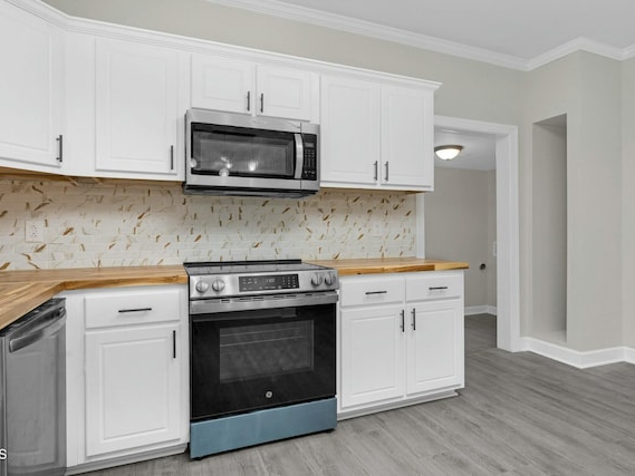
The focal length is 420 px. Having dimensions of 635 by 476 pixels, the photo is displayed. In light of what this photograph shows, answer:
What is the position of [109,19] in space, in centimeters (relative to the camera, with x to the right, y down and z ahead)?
(-127, -134, 262)

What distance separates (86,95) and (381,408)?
2.45m

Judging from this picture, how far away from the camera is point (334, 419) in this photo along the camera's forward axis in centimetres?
238

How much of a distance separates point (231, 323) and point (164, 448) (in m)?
0.70

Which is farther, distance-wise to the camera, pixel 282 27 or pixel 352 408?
pixel 282 27

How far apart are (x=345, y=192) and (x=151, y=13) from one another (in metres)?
1.73

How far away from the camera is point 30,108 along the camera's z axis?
2.05 m

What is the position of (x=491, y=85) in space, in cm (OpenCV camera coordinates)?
(160, -140, 383)

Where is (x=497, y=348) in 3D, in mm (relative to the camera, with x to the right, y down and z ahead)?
(1750, 1075, 4058)

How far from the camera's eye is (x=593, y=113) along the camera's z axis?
3548 millimetres

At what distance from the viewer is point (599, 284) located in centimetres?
360

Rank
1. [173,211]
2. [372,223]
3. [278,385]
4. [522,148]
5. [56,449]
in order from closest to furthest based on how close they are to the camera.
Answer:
[56,449] → [278,385] → [173,211] → [372,223] → [522,148]

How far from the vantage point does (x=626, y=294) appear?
12.1 ft

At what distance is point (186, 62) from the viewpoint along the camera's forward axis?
2.41 metres

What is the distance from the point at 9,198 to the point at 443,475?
2.69 metres

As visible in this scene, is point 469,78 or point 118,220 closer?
point 118,220

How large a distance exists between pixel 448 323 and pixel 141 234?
205cm

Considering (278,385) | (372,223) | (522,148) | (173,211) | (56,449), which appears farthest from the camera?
(522,148)

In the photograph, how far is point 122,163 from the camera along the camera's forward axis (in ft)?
7.55

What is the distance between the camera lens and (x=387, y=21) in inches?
127

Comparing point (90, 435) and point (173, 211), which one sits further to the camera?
point (173, 211)

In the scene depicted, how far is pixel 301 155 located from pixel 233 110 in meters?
0.48

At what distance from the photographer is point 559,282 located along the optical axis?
13.5 ft
